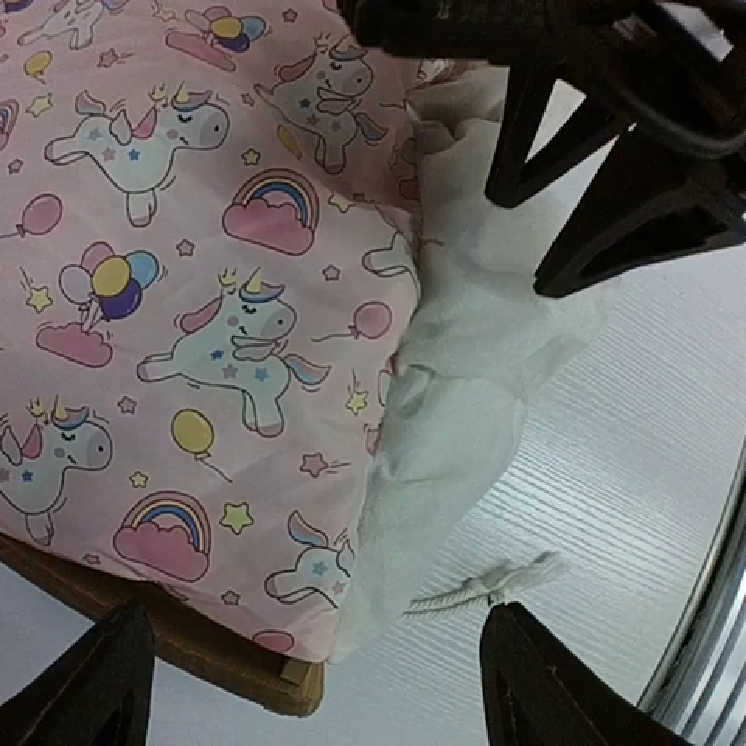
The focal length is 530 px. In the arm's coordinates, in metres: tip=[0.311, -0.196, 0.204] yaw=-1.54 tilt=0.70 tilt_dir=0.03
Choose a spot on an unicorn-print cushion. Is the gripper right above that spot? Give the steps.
Unicorn-print cushion: pixel (128, 275)
Spot straight below the gripper: (322, 577)
Error right in the image ≈ -0.069 m
Error up in the image ≈ 0.103 m
Image right, in the arm's axes = (cos(yaw), sin(yaw)) = (cos(-1.54), sin(-1.54)) = (0.031, -1.000)
Image up, in the arm's axes = (-sin(yaw), cos(yaw)) = (1.000, 0.031)
Move = error right · image right + error up · image up = -0.069 · (0.031, -1.000) + 0.103 · (1.000, 0.031) = (0.101, 0.072) m
Target = tip + move = (0.311, -0.196) + (0.101, 0.072) = (0.412, -0.124) m
Distance to move = √(0.101² + 0.072²) = 0.124 m
Lined up (within 0.02 m)? 0.124 ≥ 0.02, so no
